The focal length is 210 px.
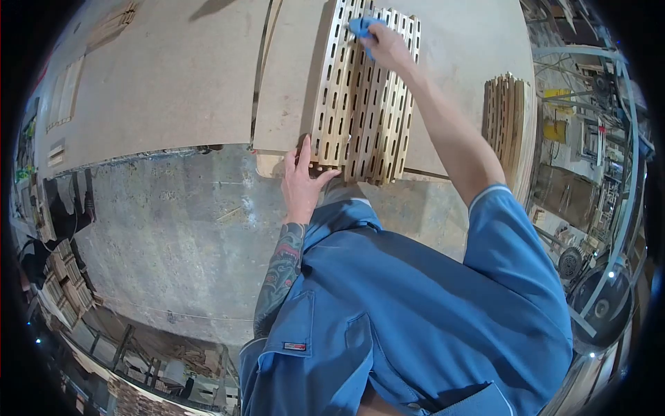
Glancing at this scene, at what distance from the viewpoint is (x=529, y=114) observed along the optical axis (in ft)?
1.289

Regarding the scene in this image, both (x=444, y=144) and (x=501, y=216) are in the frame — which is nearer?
(x=501, y=216)

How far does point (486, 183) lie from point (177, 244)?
5.833 feet

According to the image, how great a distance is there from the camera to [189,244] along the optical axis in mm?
1271

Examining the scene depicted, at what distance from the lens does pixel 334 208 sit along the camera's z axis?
60.9 cm

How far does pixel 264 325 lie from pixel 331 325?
15.5 cm

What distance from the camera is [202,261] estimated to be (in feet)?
4.403

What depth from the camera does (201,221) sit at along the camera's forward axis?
1.252 metres

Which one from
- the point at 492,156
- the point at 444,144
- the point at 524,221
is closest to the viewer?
the point at 524,221

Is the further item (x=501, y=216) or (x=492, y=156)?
(x=492, y=156)

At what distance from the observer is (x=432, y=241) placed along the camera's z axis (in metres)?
1.798

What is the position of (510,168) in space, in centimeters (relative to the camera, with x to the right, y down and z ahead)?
(52.7, -12.4, 47.7)

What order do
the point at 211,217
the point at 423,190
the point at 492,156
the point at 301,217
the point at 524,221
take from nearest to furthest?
the point at 524,221
the point at 492,156
the point at 301,217
the point at 211,217
the point at 423,190

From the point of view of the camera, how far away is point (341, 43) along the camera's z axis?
334mm

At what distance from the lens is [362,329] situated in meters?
0.200

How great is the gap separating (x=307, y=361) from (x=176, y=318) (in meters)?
2.162

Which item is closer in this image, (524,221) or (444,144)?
(524,221)

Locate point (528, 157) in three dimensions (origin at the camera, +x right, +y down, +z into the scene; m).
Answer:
(0.611, -0.165, 0.458)

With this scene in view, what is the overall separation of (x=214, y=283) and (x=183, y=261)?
0.314 metres

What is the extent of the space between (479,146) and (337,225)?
0.383 meters

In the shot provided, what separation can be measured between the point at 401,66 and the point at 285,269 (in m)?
0.402

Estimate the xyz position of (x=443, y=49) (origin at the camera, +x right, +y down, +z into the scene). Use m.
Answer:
(0.301, -0.452, 0.419)

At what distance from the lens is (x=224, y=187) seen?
1.229m
